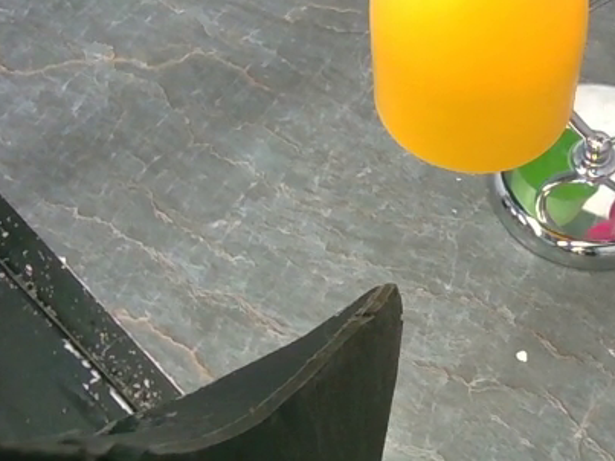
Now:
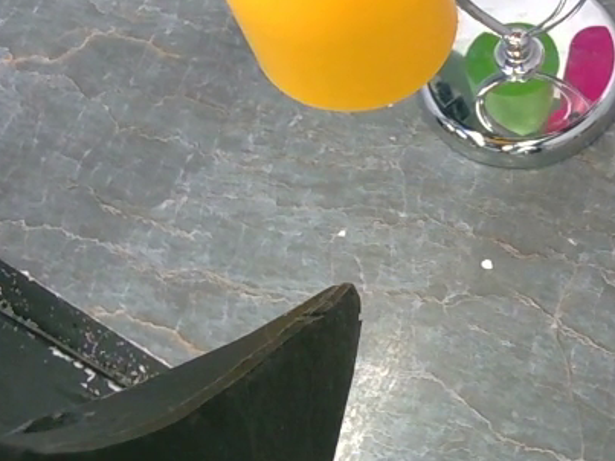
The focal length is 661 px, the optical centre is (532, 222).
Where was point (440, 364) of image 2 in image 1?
[453, 448]
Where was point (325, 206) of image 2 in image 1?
[373, 262]
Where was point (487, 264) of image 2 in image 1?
[522, 356]
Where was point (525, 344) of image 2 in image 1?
[545, 447]
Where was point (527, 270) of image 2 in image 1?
[561, 371]
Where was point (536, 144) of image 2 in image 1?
[592, 247]
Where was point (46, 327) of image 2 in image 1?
[64, 318]
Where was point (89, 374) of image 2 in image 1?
[93, 376]
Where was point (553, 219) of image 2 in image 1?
[597, 325]
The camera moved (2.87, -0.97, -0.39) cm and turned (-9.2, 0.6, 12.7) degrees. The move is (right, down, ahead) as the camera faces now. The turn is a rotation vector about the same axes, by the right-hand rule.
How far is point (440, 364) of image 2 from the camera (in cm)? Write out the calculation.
In image 1: (453, 448)
Lens distortion: small
With the camera's turn undone = (453, 448) rotated by (9.2, -0.6, -12.7) degrees = (488, 348)
Disparity in x = 488 - 440 = 48 px
Pixels from centre = 488 - 532 = -44 px
Depth = (focal length × move right - pixels from centre × move ahead) / disparity = (661 × 2.87 - (-44) × (-0.39)) / 48 = (1897.07 - 17.16) / 48 = 1879.91 / 48 = 39.2 cm
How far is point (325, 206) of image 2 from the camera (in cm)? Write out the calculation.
In image 1: (373, 262)
Lens distortion: small
With the camera's turn undone = (373, 262) rotated by (9.2, -0.6, -12.7) degrees = (367, 191)
Disparity in x = 367 - 325 = 42 px
Pixels from centre = 367 - 532 = -165 px
Depth = (focal length × move right - pixels from centre × move ahead) / disparity = (661 × 2.87 - (-165) × (-0.39)) / 42 = (1897.07 - 64.35) / 42 = 1832.72 / 42 = 43.6 cm
